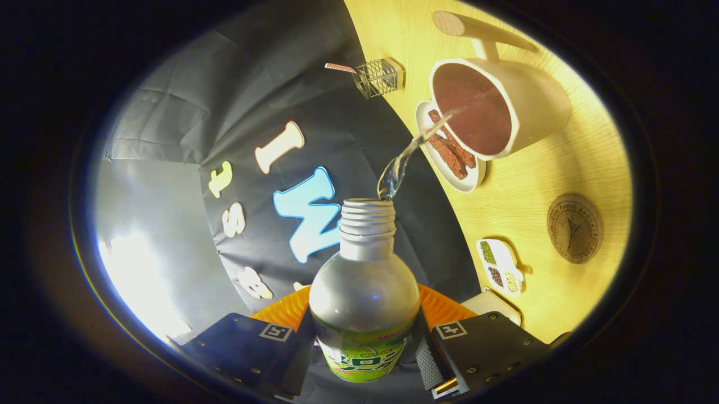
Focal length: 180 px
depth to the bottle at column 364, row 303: 78 mm
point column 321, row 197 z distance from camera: 634 mm
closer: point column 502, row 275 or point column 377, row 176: Point column 502, row 275
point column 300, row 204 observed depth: 653 mm
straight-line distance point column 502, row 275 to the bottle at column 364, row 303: 386 mm
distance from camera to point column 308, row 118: 654 mm
